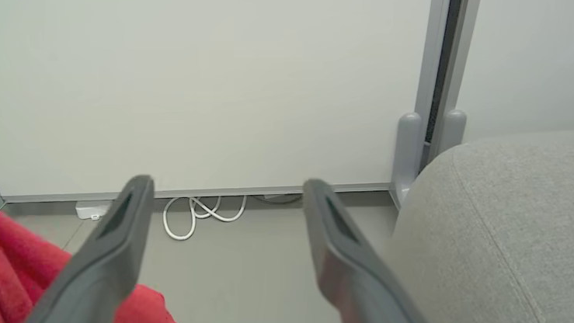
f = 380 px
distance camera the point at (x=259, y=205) approximately 35.6 inches
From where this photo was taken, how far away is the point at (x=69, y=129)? approximately 29.2 inches
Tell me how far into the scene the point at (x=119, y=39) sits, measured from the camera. approximately 25.6 inches
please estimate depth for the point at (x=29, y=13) approximately 24.2 inches
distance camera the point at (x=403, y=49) approximately 27.1 inches
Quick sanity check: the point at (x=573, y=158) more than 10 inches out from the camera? yes
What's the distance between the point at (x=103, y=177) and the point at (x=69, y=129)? approximately 5.2 inches
